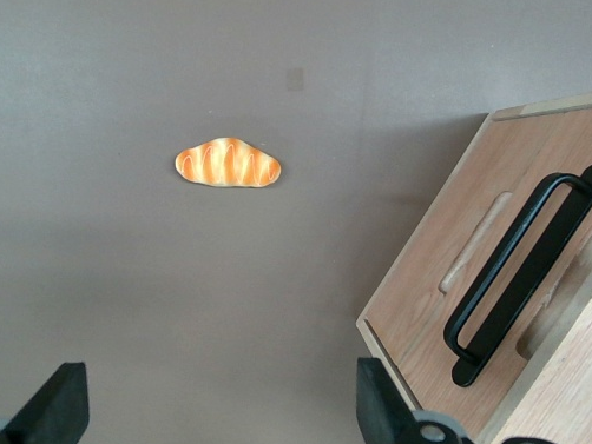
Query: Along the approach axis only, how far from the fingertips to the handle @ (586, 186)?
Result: 19.0 centimetres.
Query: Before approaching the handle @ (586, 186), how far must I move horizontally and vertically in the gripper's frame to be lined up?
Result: Right by 26.8 centimetres, up by 3.1 centimetres.
